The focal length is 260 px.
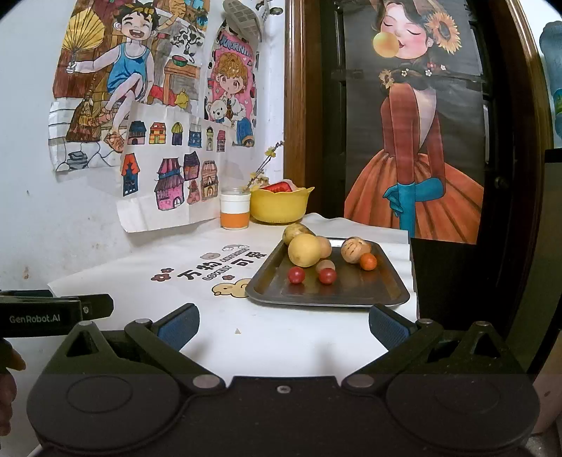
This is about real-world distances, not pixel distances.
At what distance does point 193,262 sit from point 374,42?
3.626 feet

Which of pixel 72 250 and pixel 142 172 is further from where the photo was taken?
pixel 142 172

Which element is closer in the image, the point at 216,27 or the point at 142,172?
the point at 142,172

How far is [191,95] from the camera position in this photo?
530 millimetres

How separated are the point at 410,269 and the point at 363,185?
25.89 inches

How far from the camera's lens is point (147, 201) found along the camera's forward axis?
0.478 meters

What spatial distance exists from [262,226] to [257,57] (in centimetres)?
59.1

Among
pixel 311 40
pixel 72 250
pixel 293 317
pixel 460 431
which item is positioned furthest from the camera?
pixel 311 40

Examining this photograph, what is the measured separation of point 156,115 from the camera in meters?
0.449

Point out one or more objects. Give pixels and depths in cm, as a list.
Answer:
- dark metal tray [383,291]: 33.5 cm
- large yellow fruit [304,250]: 42.0 cm
- yellow bowl [281,207]: 71.9 cm
- small orange fruit [368,261]: 41.1 cm
- brown streaked fruit [354,249]: 43.2 cm
- white-and-orange cup [235,210]: 67.6 cm

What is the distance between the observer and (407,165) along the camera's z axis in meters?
0.928

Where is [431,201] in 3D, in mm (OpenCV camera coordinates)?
(591, -164, 926)

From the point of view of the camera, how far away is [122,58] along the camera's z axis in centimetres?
33.0

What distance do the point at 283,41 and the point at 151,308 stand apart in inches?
38.30

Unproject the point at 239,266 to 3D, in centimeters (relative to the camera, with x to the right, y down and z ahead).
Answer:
(-7.4, 4.0, 43.6)

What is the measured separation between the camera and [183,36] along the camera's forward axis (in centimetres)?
44.4

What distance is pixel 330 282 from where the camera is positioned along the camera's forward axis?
0.367m

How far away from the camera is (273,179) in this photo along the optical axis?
92.4 cm
